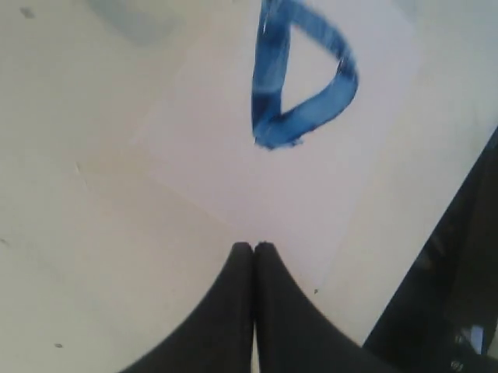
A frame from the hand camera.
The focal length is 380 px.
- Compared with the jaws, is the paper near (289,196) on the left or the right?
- right
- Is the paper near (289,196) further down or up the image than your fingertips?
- up
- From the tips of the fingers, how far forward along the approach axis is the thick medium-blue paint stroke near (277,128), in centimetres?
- about 23.4 cm
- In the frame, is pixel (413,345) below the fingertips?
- yes
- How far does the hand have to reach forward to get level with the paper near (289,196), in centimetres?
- about 21.3 cm
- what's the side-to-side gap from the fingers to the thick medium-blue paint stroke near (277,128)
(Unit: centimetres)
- 2.5 cm right
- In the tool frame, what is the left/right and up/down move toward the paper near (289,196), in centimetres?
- 3.6 cm right and 7.2 cm down
